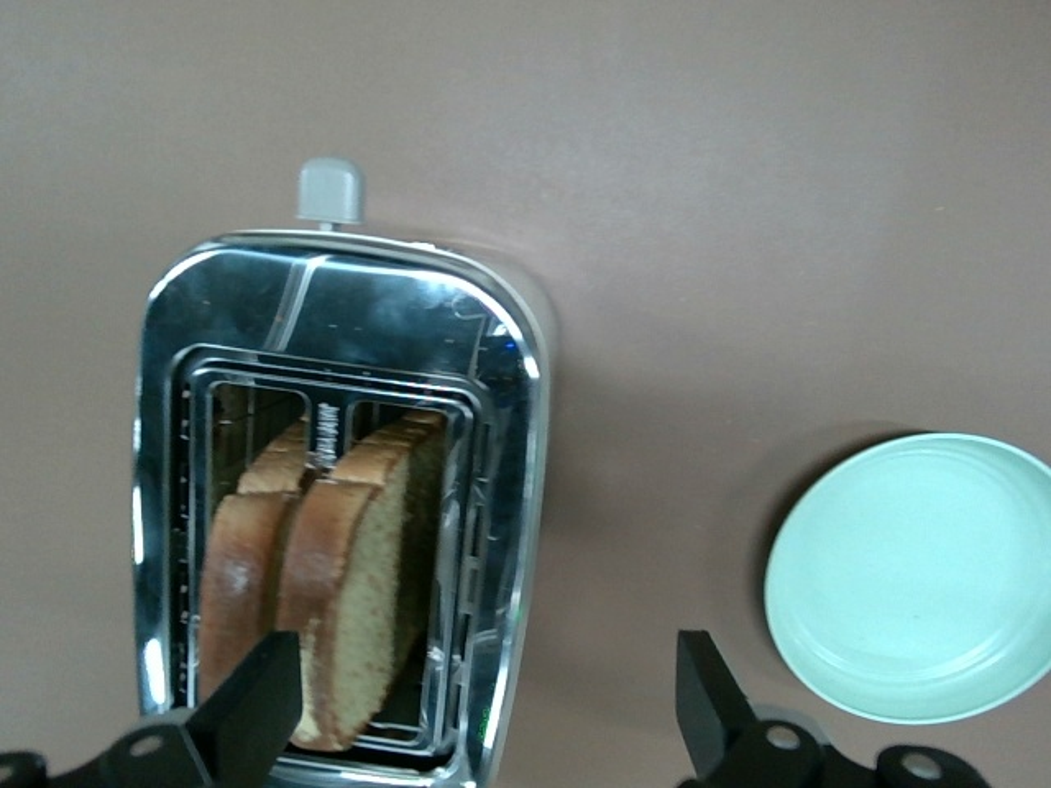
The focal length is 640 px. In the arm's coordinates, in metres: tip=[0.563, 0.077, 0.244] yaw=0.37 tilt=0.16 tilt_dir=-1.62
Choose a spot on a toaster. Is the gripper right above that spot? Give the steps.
Toaster: at (330, 329)
Where the gripper would land: (515, 525)
Gap right in the image ~ -0.062 m
Gap up in the image ~ 0.073 m
Image right, in the arm's axes = (cos(yaw), sin(yaw)) = (cos(0.37), sin(0.37)) = (0.932, 0.362)
Image up, in the arm's axes = (-sin(yaw), cos(yaw)) = (-0.362, 0.932)
Move = gap right * image right + gap up * image up = -0.062 * (0.932, 0.362) + 0.073 * (-0.362, 0.932) = (-0.084, 0.046) m
Target = tip + move = (0.563, 0.077) + (-0.084, 0.046) = (0.479, 0.123) m
Length of the move = sqrt((-0.084)**2 + 0.046**2) = 0.096 m
Lined up (within 0.02 m)? 0.096 >= 0.02, so no
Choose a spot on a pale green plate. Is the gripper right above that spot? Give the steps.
Pale green plate: at (910, 567)
Where the gripper would land: (515, 525)
Gap right in the image ~ 0.240 m
Gap up in the image ~ -0.107 m
Image right, in the arm's axes = (cos(yaw), sin(yaw)) = (cos(0.37), sin(0.37)) = (0.932, 0.362)
Image up, in the arm's axes = (-sin(yaw), cos(yaw)) = (-0.362, 0.932)
Move = gap right * image right + gap up * image up = 0.240 * (0.932, 0.362) + (-0.107) * (-0.362, 0.932) = (0.262, -0.013) m
Target = tip + move = (0.563, 0.077) + (0.262, -0.013) = (0.825, 0.064) m
Length of the move = sqrt(0.262**2 + (-0.013)**2) = 0.262 m
Lined up (within 0.02 m)? 0.262 >= 0.02, so no
